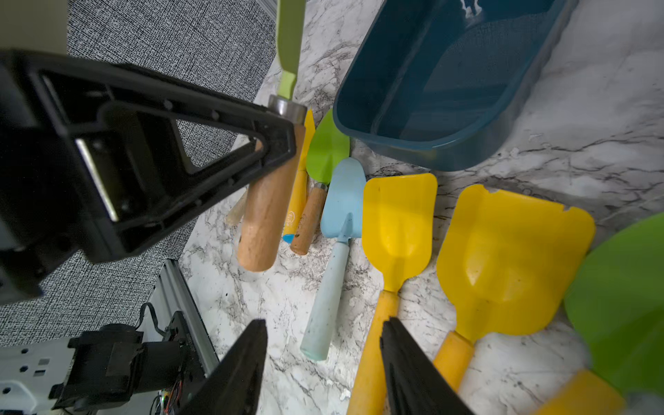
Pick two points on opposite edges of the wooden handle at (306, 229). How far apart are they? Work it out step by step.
Real size ≈ 8.3 cm
Endpoints: (297, 254), (322, 188)
Apparent size = sqrt((322 - 297)^2 + (254 - 188)^2) = 71 px
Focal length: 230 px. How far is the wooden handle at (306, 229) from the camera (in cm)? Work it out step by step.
Distance from the camera = focal length * real size / apparent size = 230 * 8.3 / 71 = 26.9 cm
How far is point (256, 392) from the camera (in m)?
0.08
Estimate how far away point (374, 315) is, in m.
0.20
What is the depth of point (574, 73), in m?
0.18
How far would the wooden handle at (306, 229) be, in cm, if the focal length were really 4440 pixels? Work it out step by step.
Distance from the camera = focal length * real size / apparent size = 4440 * 8.3 / 71 = 519.0 cm
